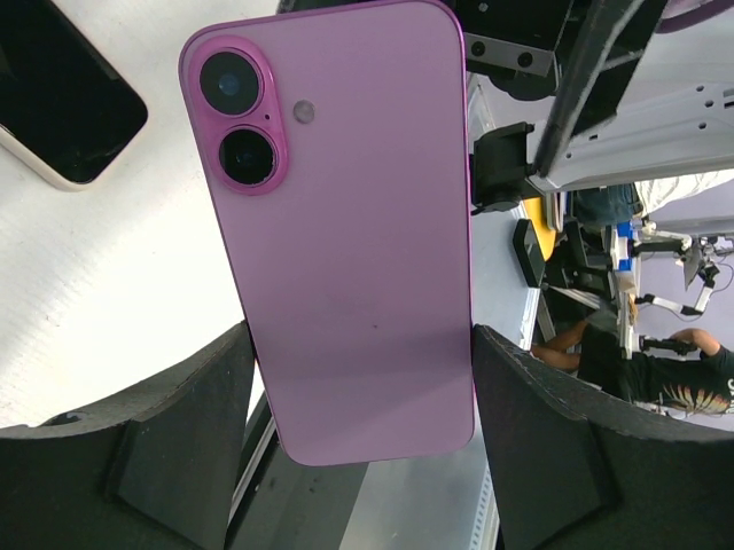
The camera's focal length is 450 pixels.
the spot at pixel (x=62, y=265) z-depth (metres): 0.24
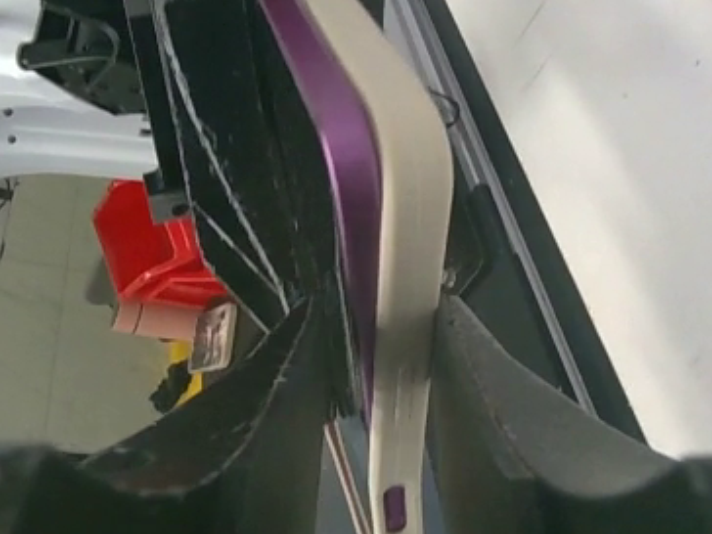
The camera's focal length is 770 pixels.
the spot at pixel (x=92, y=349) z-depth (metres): 2.84
